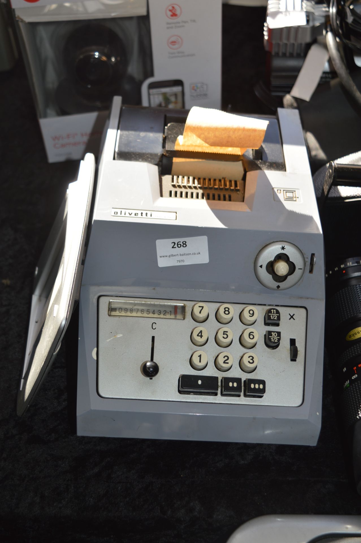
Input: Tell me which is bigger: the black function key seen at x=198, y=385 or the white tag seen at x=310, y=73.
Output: the white tag
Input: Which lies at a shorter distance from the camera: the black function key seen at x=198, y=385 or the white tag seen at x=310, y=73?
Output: the black function key
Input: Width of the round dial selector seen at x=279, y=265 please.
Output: about 47 mm
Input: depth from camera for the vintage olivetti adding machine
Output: about 697 mm
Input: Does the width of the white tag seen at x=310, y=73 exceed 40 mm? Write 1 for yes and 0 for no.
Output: 0
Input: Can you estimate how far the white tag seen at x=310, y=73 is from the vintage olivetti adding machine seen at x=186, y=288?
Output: about 355 mm
